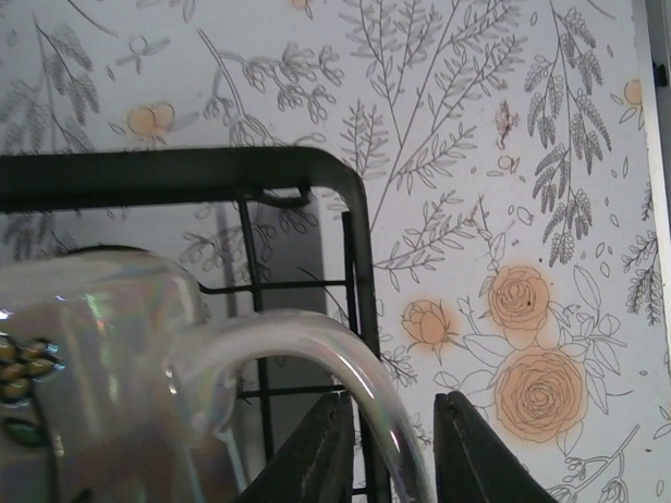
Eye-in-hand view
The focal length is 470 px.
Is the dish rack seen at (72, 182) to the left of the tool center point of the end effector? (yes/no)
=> yes
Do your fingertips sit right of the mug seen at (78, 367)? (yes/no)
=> yes
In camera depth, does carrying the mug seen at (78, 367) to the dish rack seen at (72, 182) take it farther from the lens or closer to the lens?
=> farther
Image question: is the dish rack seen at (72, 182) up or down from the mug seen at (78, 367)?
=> up
